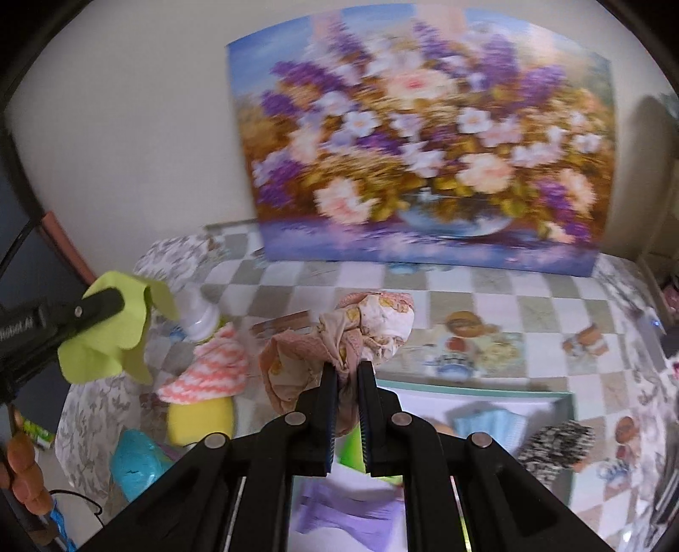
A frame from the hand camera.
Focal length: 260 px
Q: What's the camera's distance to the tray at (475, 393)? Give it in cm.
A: 23.5
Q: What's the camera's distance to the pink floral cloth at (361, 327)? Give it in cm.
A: 13.0
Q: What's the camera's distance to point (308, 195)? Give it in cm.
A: 36.2
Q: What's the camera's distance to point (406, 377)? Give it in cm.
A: 28.6
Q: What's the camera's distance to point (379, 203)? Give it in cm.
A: 34.6
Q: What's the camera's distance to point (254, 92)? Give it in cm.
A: 27.4
